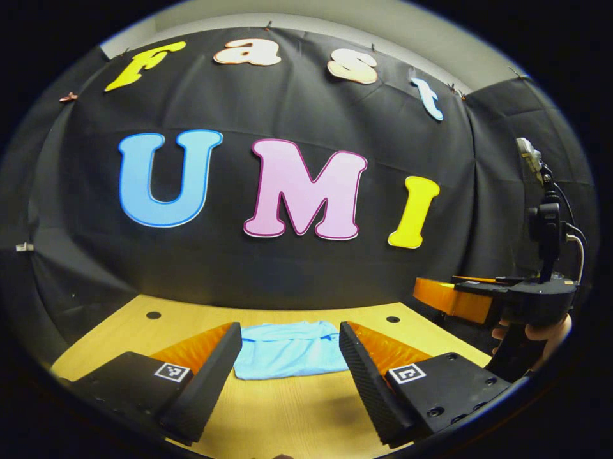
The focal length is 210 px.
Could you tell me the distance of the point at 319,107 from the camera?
1.790 feet

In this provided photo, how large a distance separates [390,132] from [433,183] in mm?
287

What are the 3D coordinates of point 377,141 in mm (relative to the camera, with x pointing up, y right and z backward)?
(338, 241, -615)

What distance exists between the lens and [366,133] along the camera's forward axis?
0.602 metres

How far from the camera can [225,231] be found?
1.768ft

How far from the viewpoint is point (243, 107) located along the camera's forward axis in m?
0.483

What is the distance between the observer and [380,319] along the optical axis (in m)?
0.642

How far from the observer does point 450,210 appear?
74.4 cm

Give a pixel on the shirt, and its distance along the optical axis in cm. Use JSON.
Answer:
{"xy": [289, 349], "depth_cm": 45.0}

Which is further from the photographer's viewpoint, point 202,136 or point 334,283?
point 334,283

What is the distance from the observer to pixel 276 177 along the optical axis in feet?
1.795

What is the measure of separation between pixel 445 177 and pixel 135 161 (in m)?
1.124

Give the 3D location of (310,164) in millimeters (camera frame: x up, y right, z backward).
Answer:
(211, 11, -567)

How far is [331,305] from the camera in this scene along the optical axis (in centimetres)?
70.9

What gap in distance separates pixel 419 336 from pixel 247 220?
672 mm

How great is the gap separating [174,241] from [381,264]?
2.269 ft

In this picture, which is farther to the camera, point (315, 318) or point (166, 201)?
point (315, 318)

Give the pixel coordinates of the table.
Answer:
(281,414)

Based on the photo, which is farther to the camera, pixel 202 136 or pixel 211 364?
pixel 202 136
